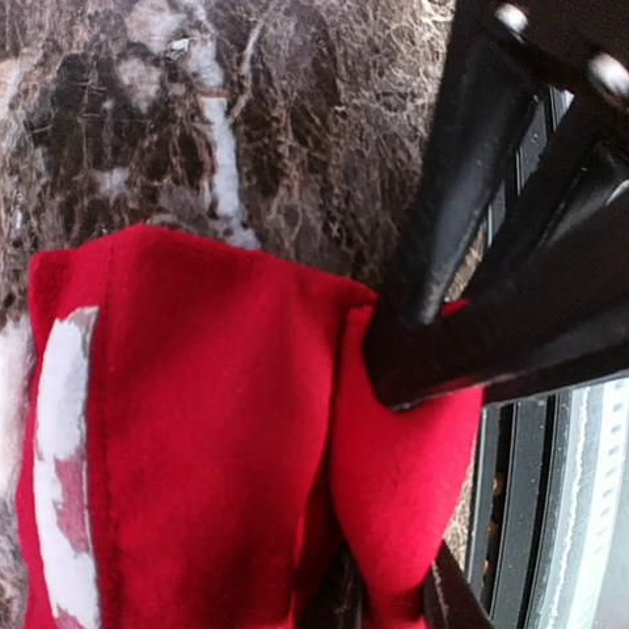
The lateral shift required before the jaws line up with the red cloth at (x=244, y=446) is 2 centimeters left.
